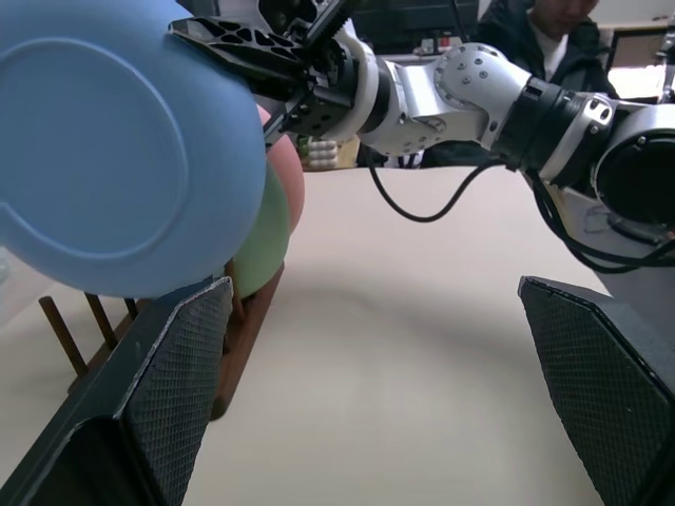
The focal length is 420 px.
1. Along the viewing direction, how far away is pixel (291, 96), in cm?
26 cm
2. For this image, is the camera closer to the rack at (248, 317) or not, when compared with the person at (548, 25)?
Yes
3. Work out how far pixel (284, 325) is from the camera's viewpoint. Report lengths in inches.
15 in
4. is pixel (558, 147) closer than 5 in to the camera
No
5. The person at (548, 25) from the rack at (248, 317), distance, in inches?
43 in
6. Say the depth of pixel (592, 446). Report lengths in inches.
3 in
